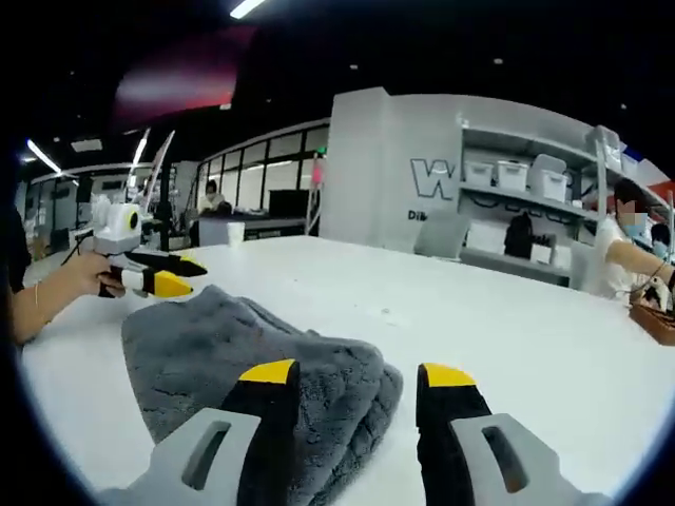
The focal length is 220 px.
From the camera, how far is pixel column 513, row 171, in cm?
The camera is 152.3cm from pixel column 513, row 171.
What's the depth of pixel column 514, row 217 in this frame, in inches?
Pixel column 514, row 217 sits about 80.9in away.
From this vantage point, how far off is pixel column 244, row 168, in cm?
Maybe 477.5cm.
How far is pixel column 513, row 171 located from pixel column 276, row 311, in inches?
The distance is about 87.4in.
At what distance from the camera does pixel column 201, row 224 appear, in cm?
Roughly 231.8cm from the viewpoint.
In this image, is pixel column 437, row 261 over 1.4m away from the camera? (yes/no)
No.
